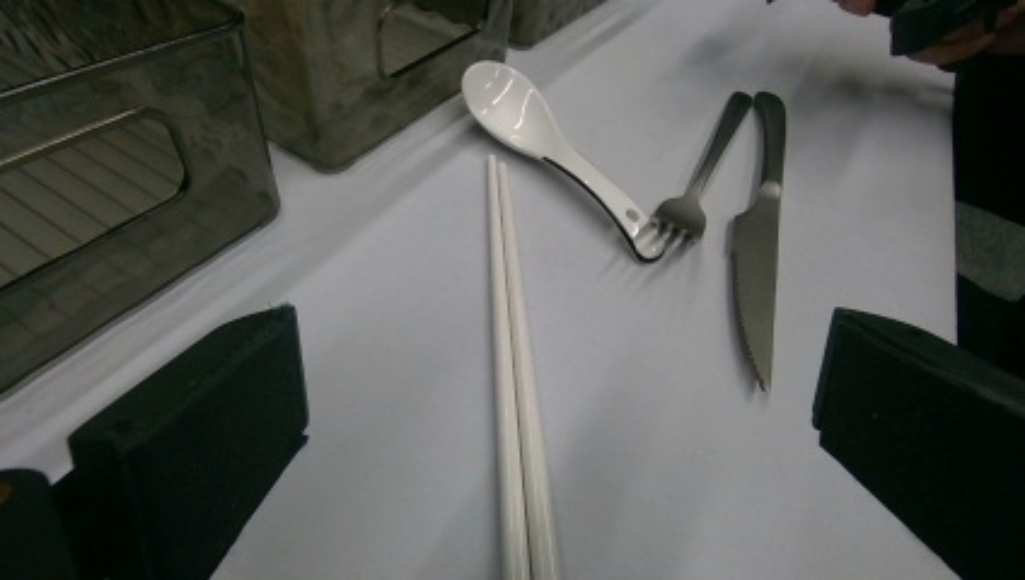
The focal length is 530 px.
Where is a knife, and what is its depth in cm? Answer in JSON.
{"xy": [755, 223], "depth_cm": 24.5}
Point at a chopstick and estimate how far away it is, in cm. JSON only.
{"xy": [528, 537], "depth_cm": 14.9}
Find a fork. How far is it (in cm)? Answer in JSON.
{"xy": [678, 218], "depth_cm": 24.2}
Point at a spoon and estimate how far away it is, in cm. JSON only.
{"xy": [506, 102], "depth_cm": 26.9}
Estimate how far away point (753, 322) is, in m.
0.205
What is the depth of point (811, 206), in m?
0.266
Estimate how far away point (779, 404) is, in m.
0.187
